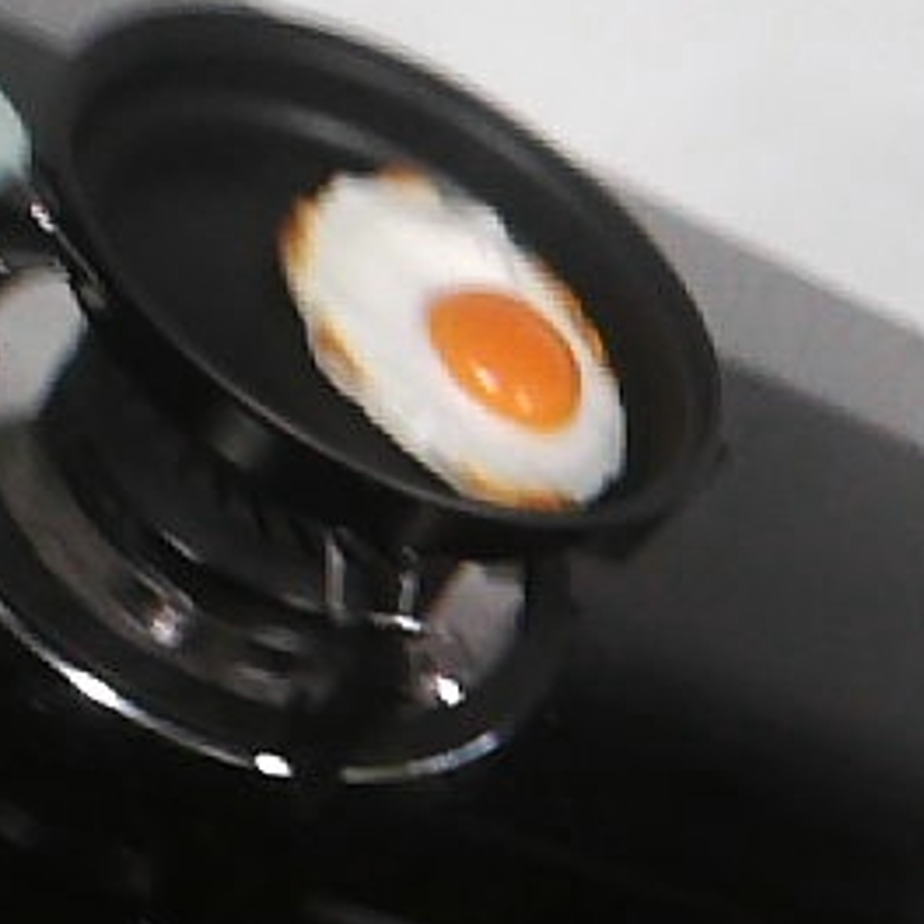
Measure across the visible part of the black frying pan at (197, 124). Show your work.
Actual span ≈ 15.5 cm
Edge pixels: (64, 77), (672, 503)
Apparent span = √((672 - 64)² + (503 - 77)²) = 742 px
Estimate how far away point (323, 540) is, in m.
0.375
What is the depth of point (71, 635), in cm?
35.9
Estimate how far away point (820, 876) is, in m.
0.448
